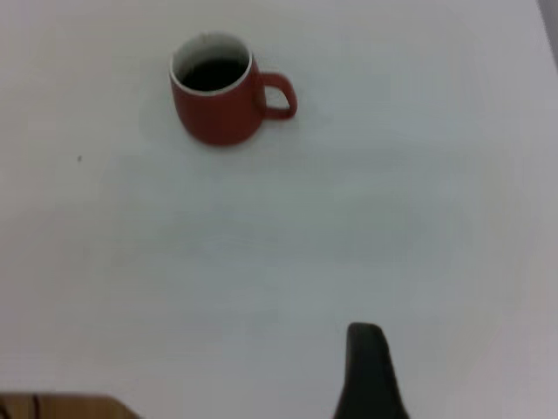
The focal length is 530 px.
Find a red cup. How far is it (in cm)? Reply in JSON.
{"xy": [221, 117], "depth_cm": 52.0}
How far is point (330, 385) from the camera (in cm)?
45.9
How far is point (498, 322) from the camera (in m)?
0.48
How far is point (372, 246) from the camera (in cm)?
51.7
